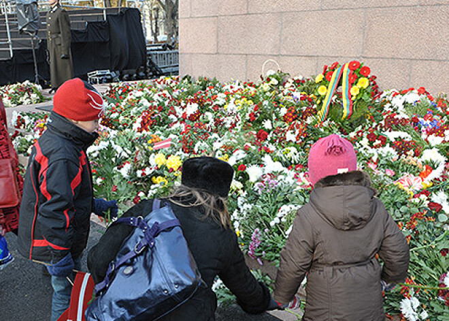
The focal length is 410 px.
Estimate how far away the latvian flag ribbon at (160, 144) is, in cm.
412.1
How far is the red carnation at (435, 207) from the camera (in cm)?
286.5
